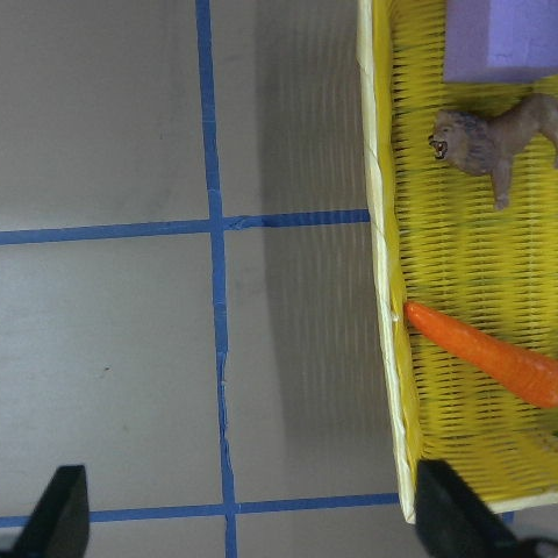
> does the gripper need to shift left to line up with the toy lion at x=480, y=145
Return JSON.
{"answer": false}
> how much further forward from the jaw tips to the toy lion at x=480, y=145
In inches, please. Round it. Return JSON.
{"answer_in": 9}
